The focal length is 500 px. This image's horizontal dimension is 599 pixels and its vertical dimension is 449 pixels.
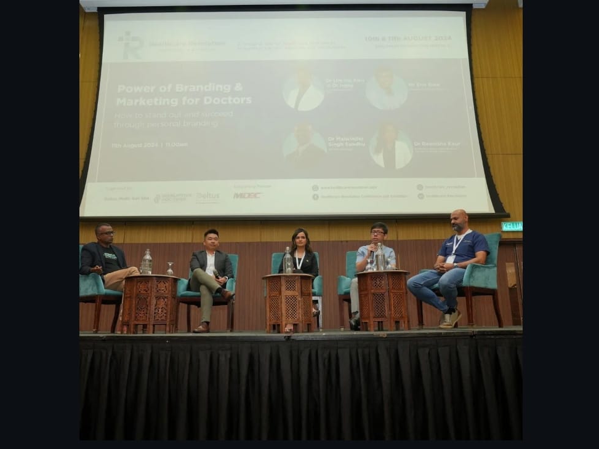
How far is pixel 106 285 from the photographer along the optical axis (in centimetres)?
420

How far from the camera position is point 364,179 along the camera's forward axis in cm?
557

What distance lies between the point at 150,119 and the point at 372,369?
4090 millimetres

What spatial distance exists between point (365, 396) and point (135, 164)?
13.0 feet

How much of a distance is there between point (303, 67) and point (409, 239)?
233cm

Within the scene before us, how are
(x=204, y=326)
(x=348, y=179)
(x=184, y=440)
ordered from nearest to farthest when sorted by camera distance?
(x=184, y=440) → (x=204, y=326) → (x=348, y=179)

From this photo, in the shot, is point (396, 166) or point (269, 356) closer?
point (269, 356)

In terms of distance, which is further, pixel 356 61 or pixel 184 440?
pixel 356 61

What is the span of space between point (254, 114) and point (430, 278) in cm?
286

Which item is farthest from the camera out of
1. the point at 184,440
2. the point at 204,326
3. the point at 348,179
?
the point at 348,179

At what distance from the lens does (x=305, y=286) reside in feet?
11.7

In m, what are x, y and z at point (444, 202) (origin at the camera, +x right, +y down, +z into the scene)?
(1.59, -0.25, 5.54)

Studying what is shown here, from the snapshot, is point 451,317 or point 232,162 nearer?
point 451,317

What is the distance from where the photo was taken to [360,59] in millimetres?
5861

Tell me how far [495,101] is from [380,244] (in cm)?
317

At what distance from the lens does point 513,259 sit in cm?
565

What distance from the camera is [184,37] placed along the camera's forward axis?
19.4 ft

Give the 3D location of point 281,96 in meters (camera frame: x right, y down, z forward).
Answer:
(-0.21, -1.47, 5.78)

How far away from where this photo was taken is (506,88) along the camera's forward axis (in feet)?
20.1

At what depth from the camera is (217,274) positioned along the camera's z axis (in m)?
4.29

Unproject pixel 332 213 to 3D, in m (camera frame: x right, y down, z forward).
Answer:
(0.36, -0.12, 5.48)

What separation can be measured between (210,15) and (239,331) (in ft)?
12.2

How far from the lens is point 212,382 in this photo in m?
2.80
